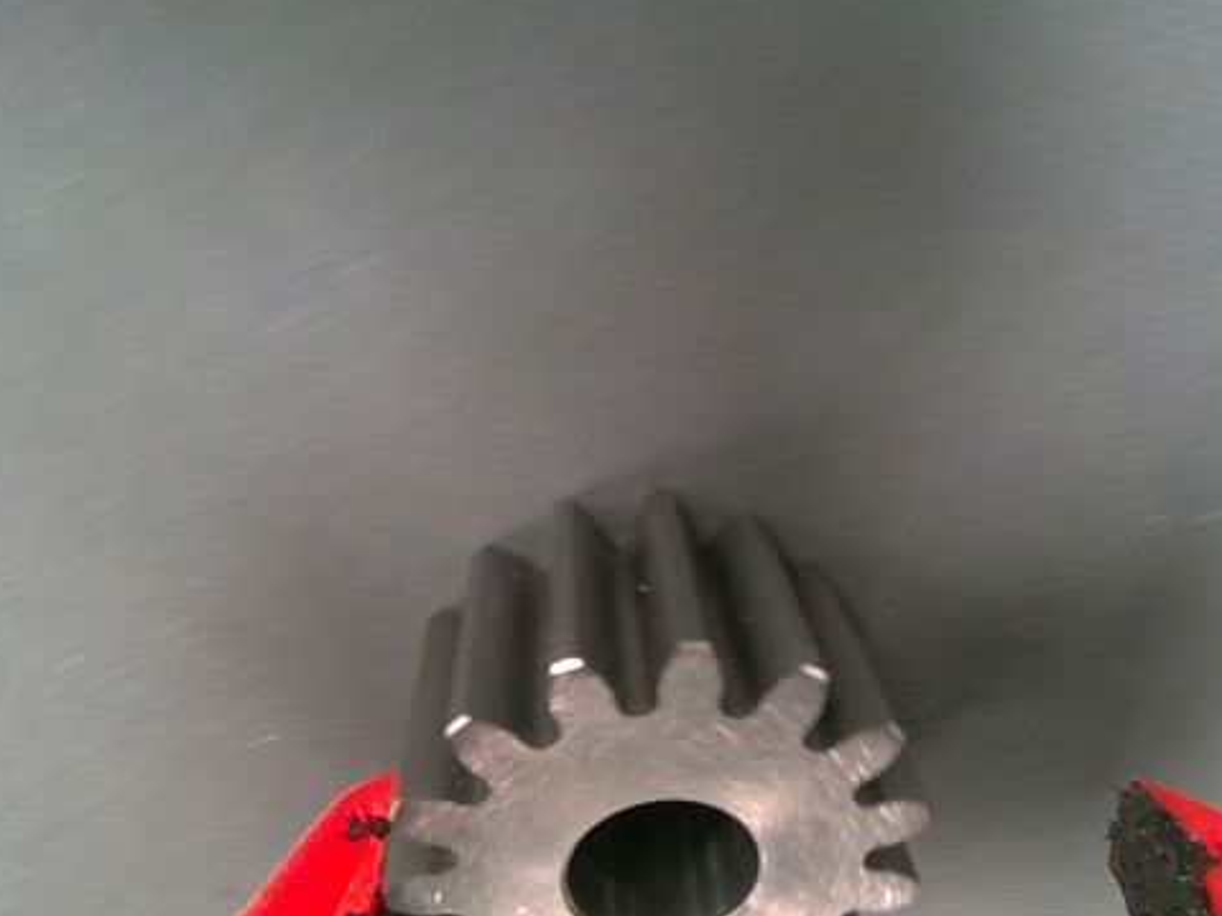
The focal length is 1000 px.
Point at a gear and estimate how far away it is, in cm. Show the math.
Pixel: (741, 812)
Endpoints: (411, 735), (925, 818)
Apparent size = sqrt((925 - 411)^2 + (818 - 735)^2) = 521 px
True size ≈ 3.9 cm
Distance = focal length * true size / apparent size = 1000 * 3.9 / 521 = 7.5 cm
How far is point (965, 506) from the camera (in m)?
0.088
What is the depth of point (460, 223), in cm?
7.2
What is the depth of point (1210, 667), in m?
0.100
